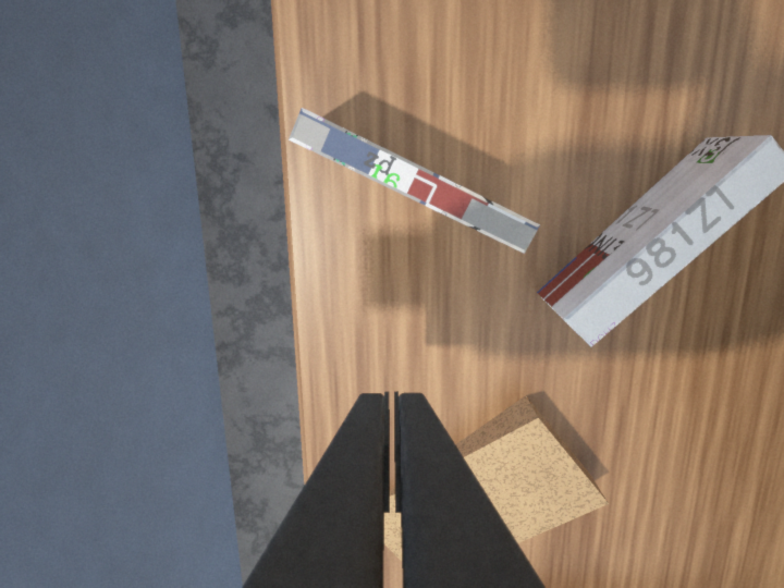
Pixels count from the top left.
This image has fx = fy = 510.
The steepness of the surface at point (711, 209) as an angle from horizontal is 0 degrees.
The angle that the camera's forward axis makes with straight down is 16 degrees.
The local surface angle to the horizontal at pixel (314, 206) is 0 degrees.
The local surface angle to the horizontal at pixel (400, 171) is 0 degrees.
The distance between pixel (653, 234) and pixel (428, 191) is 2.6 inches.
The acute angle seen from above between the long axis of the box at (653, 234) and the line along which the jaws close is 45 degrees.
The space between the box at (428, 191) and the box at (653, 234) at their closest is 1.0 inches.
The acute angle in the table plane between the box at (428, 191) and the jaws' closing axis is 26 degrees.
